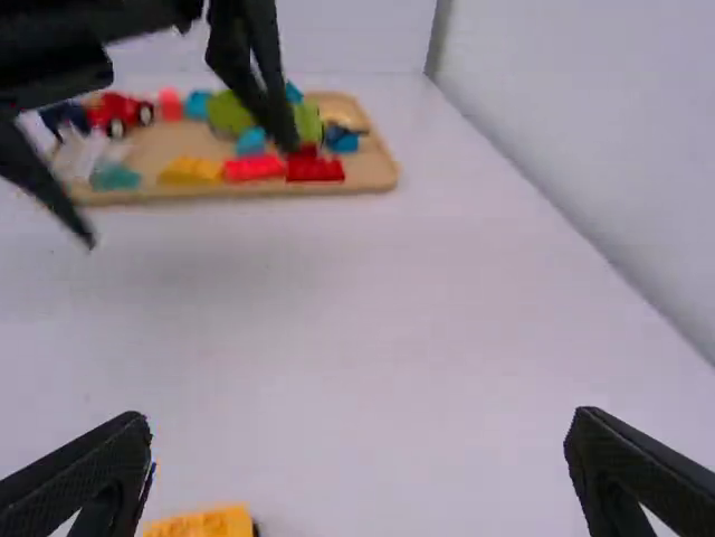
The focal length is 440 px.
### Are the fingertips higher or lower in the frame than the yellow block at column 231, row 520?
higher

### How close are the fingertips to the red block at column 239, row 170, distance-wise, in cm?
roughly 42.7cm

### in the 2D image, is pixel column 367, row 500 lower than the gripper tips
yes

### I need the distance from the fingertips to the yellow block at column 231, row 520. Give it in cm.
roughly 15.5cm

